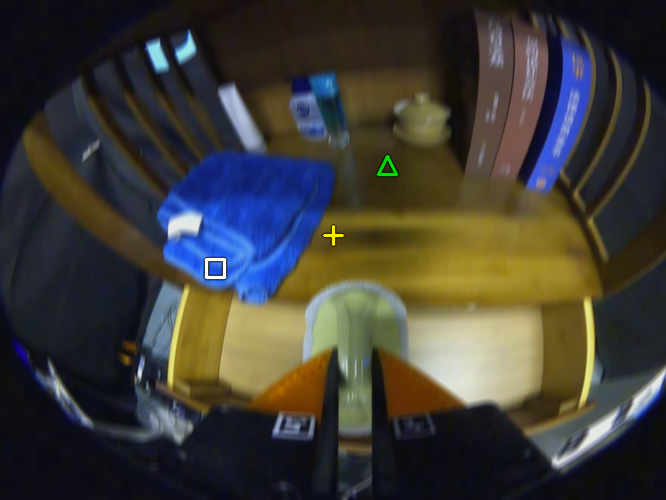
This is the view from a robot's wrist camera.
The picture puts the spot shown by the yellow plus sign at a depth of 27 centimetres.
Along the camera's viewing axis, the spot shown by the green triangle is 31 centimetres out.
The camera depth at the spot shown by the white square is 24 centimetres.
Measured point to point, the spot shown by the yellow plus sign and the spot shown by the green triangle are 14 centimetres apart.
